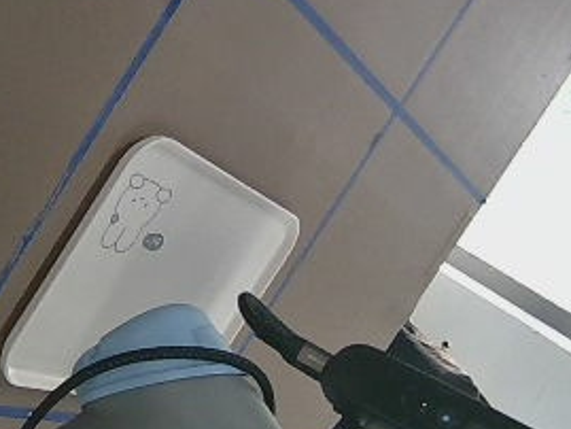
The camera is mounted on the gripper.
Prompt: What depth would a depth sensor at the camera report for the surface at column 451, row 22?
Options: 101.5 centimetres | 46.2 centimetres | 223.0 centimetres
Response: 101.5 centimetres

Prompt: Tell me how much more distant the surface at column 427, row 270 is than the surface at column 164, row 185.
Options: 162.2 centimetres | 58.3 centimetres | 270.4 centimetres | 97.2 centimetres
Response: 58.3 centimetres

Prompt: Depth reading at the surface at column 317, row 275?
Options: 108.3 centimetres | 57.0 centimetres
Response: 108.3 centimetres

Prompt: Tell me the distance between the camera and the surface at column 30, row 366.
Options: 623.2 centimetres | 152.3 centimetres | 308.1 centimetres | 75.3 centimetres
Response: 75.3 centimetres

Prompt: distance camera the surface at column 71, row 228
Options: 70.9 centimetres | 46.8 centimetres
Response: 70.9 centimetres

